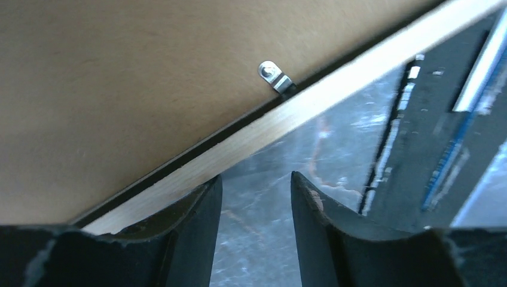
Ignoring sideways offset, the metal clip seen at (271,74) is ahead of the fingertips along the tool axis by 0.023 m.
